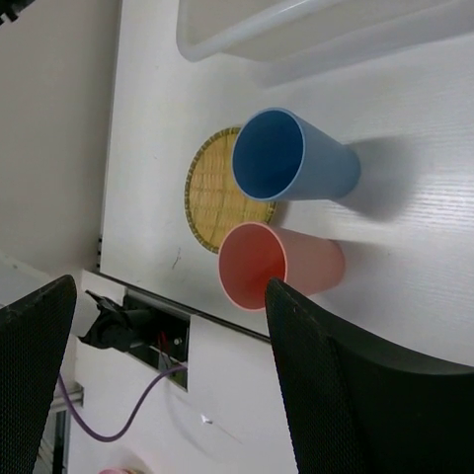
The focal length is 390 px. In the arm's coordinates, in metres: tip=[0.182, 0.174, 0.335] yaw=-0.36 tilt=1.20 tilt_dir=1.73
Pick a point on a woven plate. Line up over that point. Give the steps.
Woven plate: at (216, 206)
Going straight down, the gripper lands at: (458, 271)
Offset right in the picture ≈ -0.298 m
Offset up in the picture ≈ 0.090 m
Picture right, in the arm's axes = (cos(yaw), sin(yaw)) = (cos(-0.36), sin(-0.36)) = (0.936, -0.352)
Picture up, in the arm's axes = (-sin(yaw), cos(yaw)) = (0.352, 0.936)
Move = offset right × picture right + offset up × picture up = -0.298 × (0.936, -0.352) + 0.090 × (0.352, 0.936) = (-0.247, 0.189) m
Goal = tip + move = (0.182, 0.174) + (-0.247, 0.189) = (-0.065, 0.363) m
Length of the move = √((-0.247)² + 0.189²) = 0.311 m
Lined up to begin with (within 0.02 m)? 0.311 ≥ 0.02, so no
